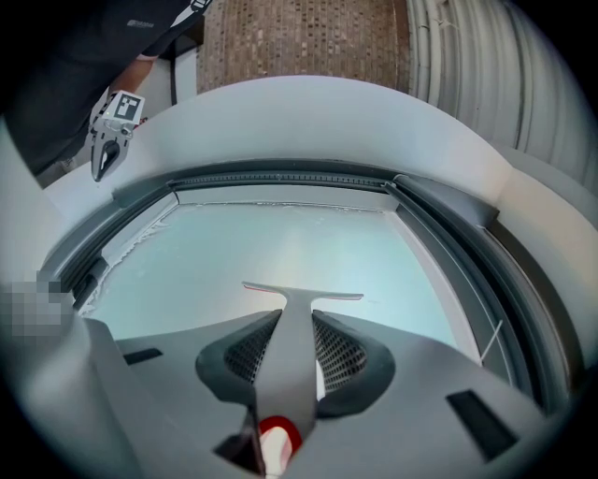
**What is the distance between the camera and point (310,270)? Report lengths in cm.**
Depth: 21.6 centimeters.

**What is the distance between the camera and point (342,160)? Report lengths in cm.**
Depth: 39.4 centimeters.

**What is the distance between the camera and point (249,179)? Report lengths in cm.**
Depth: 37.4 centimeters.

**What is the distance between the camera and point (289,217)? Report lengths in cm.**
Depth: 34.6 centimeters.

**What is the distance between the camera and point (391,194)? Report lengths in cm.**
Depth: 30.7 centimeters.

